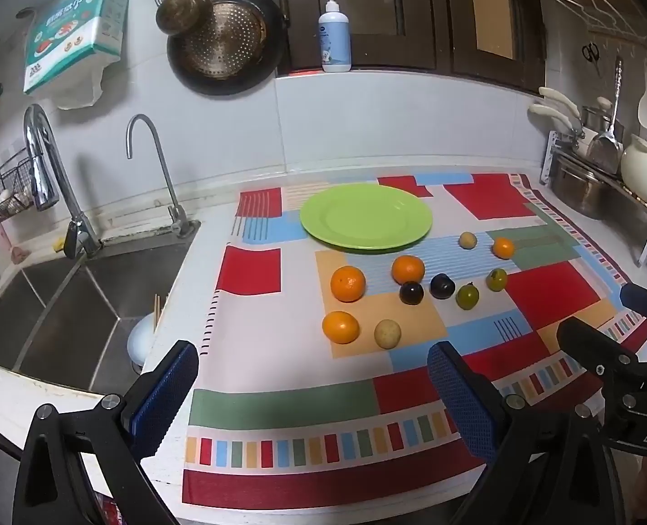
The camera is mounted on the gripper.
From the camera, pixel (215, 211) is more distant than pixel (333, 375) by 300 mm.
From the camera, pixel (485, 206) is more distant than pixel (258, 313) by 178 mm.
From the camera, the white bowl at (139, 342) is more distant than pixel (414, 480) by 273 mm.
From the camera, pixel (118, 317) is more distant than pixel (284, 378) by 328 mm.
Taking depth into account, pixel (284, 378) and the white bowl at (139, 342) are 368 mm apart.
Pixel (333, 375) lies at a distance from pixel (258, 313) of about 118 mm.
